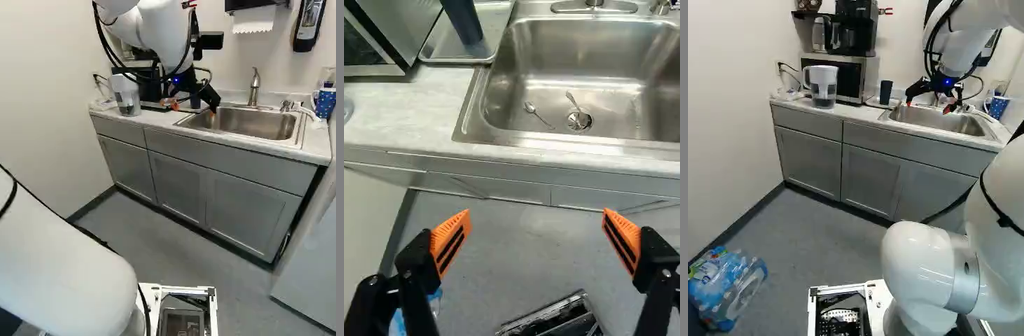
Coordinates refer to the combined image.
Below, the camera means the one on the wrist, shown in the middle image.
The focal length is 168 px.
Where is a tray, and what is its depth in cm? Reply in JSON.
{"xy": [497, 21], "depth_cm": 51.9}
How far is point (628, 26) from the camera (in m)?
0.49
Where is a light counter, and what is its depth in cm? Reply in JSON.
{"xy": [395, 105], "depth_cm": 45.8}
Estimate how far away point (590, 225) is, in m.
1.13
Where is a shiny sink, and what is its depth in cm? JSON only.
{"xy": [612, 63], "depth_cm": 59.5}
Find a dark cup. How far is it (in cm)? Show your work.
Location: (464, 19)
Edges: (452, 24), (476, 12)
Span in pixels = sqrt((476 - 452)^2 + (24 - 12)^2) = 27 px
Real span ≈ 7.2 cm
Distance = focal length * real span / span in pixels = 168 * 7.2 / 27 = 44.8 cm
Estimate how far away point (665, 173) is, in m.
0.35
